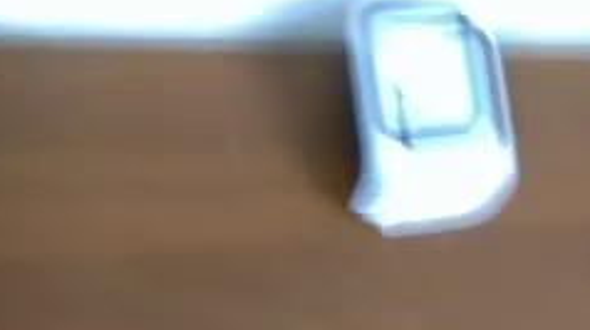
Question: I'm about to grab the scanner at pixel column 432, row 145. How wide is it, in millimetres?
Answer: ~101 mm

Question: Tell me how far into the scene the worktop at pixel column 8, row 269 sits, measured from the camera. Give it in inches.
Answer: ~18.6 in

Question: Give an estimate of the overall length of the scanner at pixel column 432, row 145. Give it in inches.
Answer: ~6.0 in

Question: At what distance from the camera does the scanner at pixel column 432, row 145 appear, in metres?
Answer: ~0.499 m

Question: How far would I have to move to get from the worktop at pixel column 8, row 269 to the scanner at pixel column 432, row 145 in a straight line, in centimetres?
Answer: ~26.4 cm

